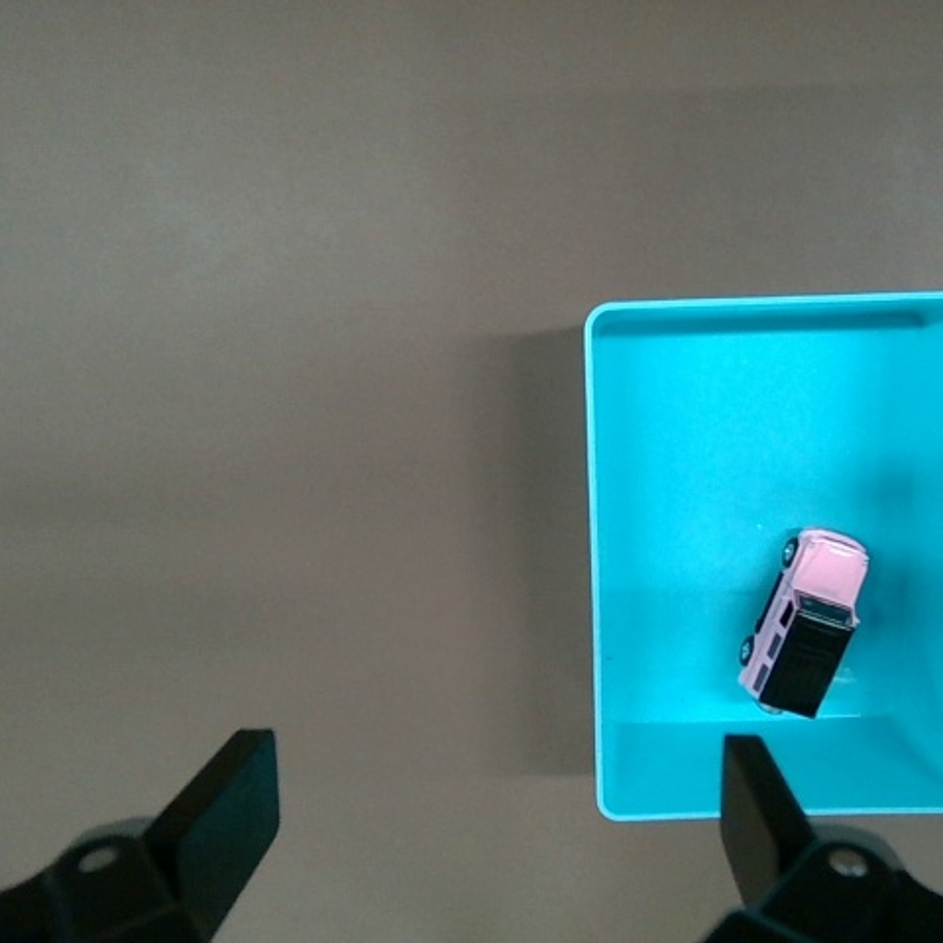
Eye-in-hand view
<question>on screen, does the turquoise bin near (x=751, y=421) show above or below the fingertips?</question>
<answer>above</answer>
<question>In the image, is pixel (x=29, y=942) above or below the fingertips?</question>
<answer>below</answer>
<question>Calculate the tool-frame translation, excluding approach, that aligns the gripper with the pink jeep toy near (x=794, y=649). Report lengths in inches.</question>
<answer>right 6.8 inches / down 3.8 inches</answer>
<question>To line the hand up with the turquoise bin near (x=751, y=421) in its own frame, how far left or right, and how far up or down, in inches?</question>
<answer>right 5.9 inches / up 2.1 inches</answer>
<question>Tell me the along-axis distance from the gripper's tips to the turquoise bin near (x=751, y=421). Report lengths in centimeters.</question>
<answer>37.3 centimeters</answer>
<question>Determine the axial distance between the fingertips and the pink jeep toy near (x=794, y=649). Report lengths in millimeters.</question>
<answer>331 millimeters</answer>
